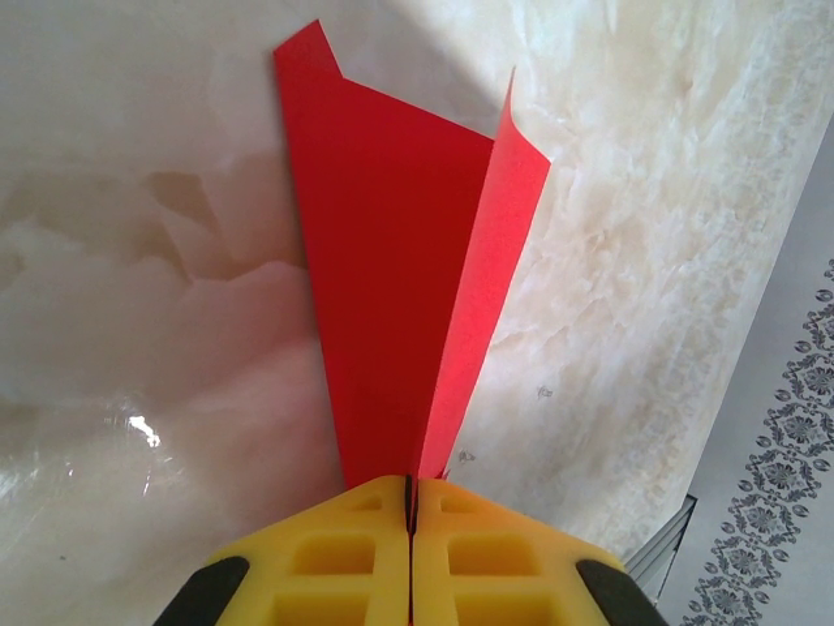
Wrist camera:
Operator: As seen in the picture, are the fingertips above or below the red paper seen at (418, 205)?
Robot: Below.
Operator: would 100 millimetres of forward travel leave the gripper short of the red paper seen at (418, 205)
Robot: No.
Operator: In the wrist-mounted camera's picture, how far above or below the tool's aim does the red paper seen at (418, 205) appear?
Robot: 43 millimetres up.
